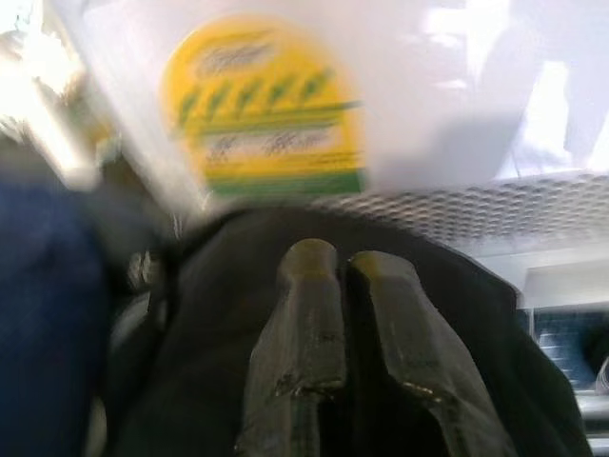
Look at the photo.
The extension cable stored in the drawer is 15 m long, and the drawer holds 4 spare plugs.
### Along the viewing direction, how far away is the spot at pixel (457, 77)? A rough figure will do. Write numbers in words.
One hundred twenty-six millimetres

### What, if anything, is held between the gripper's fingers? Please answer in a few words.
Nothing clearly visible

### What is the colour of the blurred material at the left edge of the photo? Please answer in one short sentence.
The material is dark blue.

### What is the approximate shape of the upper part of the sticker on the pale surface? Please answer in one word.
Rounded

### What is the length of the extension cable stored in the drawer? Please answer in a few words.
15 m

